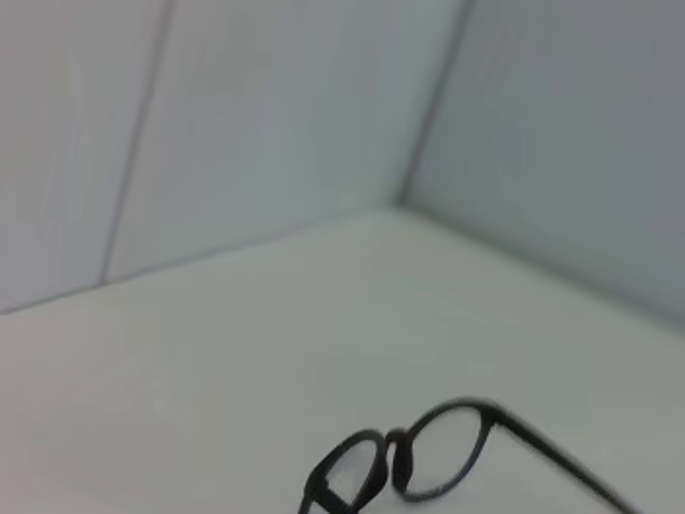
> how about the spot at (360, 121), is it farther than 77 inches from the camera
No
> how much further is the spot at (608, 345) than the spot at (82, 2) from the cam
Use inches.
~10.7 inches
> distance from camera to the spot at (310, 380) (inches)?
~25.3 inches
> How much distance separates the camera from the spot at (22, 287) (inches)?
~23.9 inches
> I'm trying to figure out if the spot at (205, 450) or the spot at (146, 306) is closer to the camera. Which?
The spot at (205, 450)
> how far the spot at (310, 380) from the spot at (608, 345)
Use inches.
~11.0 inches
